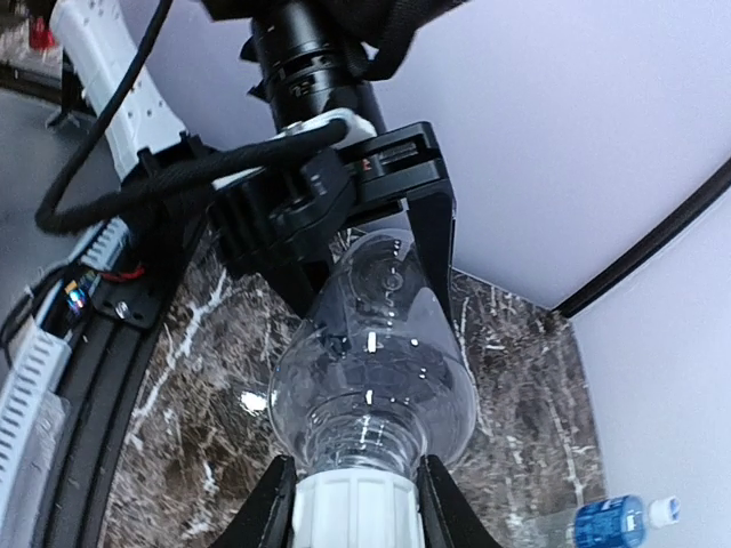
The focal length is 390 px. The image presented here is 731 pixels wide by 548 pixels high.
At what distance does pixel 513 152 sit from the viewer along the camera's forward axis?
0.521 m

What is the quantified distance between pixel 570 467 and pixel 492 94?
562mm

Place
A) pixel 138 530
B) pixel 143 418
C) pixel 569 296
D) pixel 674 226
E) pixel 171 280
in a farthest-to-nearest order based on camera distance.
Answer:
pixel 569 296, pixel 674 226, pixel 171 280, pixel 143 418, pixel 138 530

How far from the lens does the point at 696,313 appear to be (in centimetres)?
49.0

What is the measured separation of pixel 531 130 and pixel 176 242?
0.492 m

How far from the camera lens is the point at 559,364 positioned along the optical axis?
627mm

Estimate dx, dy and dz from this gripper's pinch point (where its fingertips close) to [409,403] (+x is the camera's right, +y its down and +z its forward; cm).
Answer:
(1.5, -1.6, 1.1)

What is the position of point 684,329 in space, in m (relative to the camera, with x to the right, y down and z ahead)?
(0.567, 0.093, 0.503)

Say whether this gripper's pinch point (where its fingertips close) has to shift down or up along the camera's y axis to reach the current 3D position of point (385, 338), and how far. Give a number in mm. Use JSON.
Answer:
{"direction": "up", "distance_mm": 32}

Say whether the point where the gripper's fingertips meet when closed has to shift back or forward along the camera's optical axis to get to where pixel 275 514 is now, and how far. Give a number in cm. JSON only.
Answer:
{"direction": "back", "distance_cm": 2.7}

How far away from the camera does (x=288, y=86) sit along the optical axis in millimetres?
178

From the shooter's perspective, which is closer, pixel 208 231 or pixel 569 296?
pixel 208 231

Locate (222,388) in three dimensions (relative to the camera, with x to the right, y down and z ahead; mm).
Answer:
(-131, 112, 359)

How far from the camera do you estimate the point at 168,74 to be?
457mm

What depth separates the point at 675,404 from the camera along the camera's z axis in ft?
1.551

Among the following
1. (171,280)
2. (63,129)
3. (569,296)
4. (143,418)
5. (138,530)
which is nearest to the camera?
(138,530)

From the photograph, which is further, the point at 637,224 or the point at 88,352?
the point at 637,224

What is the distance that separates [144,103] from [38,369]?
261mm

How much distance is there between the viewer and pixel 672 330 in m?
0.527

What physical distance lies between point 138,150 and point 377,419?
0.959ft

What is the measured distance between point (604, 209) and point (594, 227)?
4.5cm

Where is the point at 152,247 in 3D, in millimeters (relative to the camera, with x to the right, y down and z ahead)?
(-227, -31, 398)

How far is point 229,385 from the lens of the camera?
365 millimetres

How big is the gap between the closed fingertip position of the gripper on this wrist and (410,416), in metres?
0.022

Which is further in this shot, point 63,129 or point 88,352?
point 63,129

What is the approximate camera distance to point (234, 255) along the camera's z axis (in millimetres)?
109

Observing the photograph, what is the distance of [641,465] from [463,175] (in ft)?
1.898
